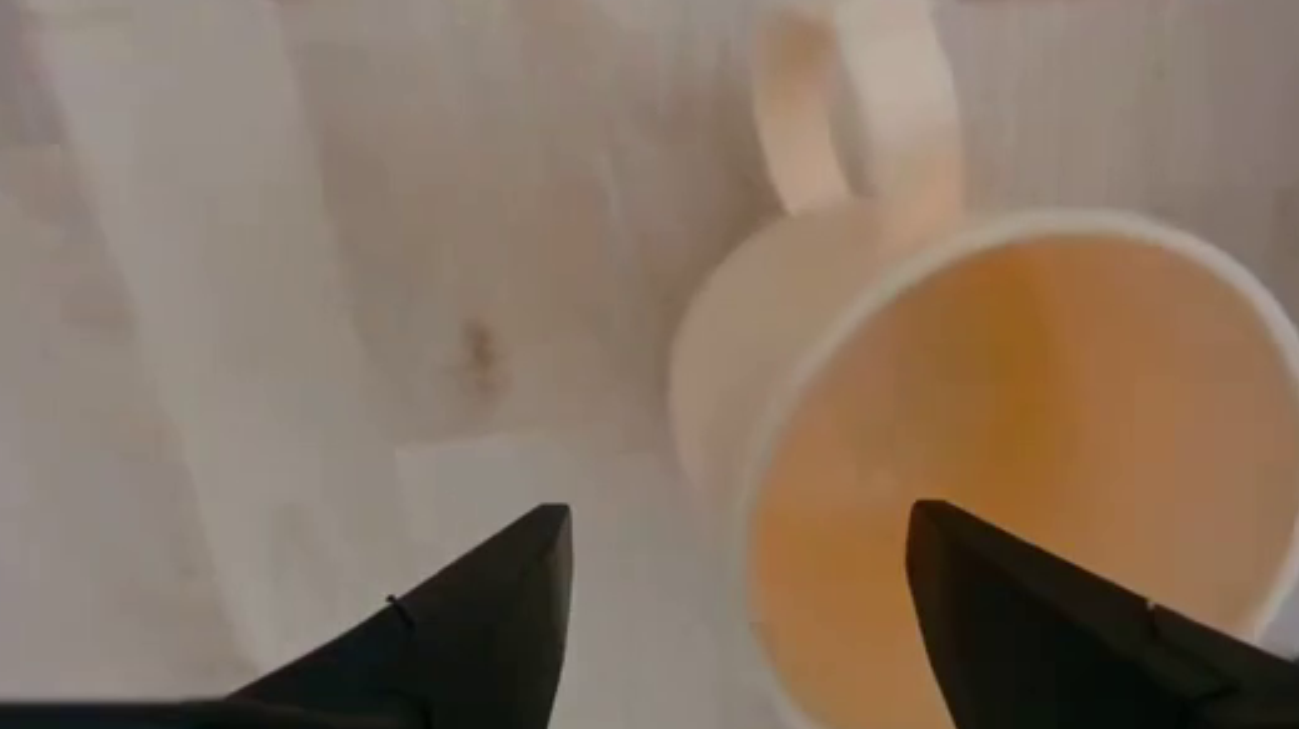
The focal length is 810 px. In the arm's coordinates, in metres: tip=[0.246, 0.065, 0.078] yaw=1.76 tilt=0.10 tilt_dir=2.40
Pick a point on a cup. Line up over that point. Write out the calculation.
Cup: at (1163, 459)
Where the gripper would land: (738, 532)
Gap right in the picture: about 0.075 m
Gap up in the picture: about 0.002 m
Picture right, in the arm's axes = (cos(yaw), sin(yaw)) = (cos(1.76), sin(1.76)) = (-0.188, 0.982)
Picture up, in the arm's axes = (-sin(yaw), cos(yaw)) = (-0.982, -0.188)
Move = gap right * picture right + gap up * picture up = 0.075 * (-0.188, 0.982) + 0.002 * (-0.982, -0.188) = (-0.016, 0.073) m
Target = tip + move = (0.246, 0.065) + (-0.016, 0.073) = (0.230, 0.138) m
Length of the move = sqrt((-0.016)^2 + 0.073^2) = 0.075 m
Already lined up (within 0.02 m)? 0.075 >= 0.02, so no
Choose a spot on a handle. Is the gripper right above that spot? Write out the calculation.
Handle: at (864, 31)
Where the gripper would land: (738, 532)
Gap right in the picture: about 0.016 m
Gap up in the picture: about 0.064 m
Picture right, in the arm's axes = (cos(yaw), sin(yaw)) = (cos(1.76), sin(1.76)) = (-0.188, 0.982)
Picture up, in the arm's axes = (-sin(yaw), cos(yaw)) = (-0.982, -0.188)
Move = gap right * picture right + gap up * picture up = 0.016 * (-0.188, 0.982) + 0.064 * (-0.982, -0.188) = (-0.066, 0.004) m
Target = tip + move = (0.246, 0.065) + (-0.066, 0.004) = (0.180, 0.069) m
Length of the move = sqrt((-0.066)^2 + 0.004^2) = 0.066 m
Lined up (within 0.02 m)? 0.066 >= 0.02, so no
